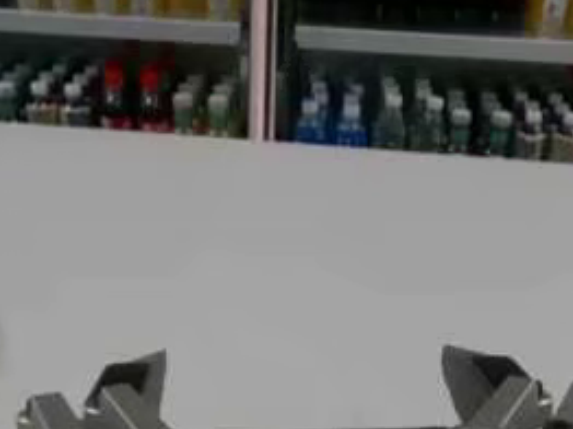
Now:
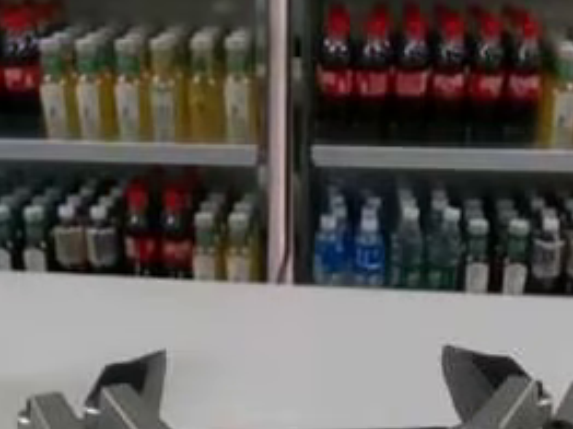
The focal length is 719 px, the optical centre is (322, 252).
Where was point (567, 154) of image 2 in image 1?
[555, 44]
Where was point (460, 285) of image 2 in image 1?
hidden
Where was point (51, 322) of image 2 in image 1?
[33, 170]
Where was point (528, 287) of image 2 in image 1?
hidden
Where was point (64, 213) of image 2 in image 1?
[37, 90]
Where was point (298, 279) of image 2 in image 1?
hidden
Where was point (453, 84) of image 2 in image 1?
out of view
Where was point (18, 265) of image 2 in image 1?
out of view
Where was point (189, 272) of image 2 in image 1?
hidden
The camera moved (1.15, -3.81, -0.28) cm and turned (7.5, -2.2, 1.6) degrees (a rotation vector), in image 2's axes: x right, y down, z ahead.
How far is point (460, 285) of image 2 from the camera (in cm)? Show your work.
Match in image 1: hidden, so can't triangulate
Depth ≈ 146.1 cm
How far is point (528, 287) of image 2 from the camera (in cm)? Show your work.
Match in image 1: hidden, so can't triangulate
Depth ≈ 144.0 cm
